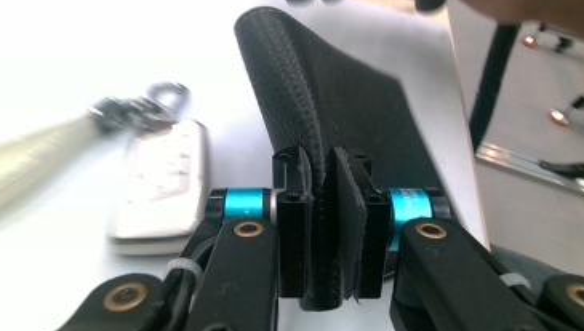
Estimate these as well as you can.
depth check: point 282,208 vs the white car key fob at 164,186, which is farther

white car key fob at 164,186

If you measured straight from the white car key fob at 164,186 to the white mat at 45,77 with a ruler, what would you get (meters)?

0.116

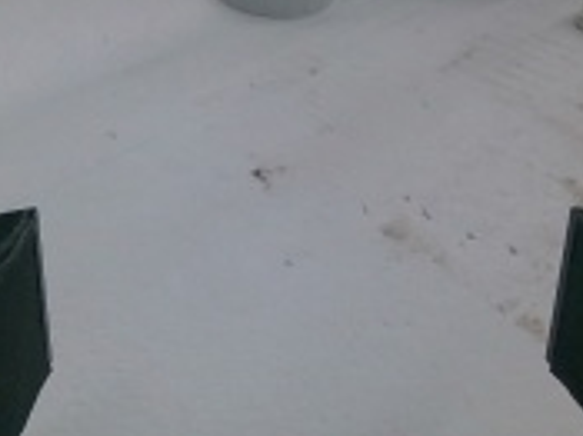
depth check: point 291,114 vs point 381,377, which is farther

point 291,114

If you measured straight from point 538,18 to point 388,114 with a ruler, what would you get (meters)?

0.132

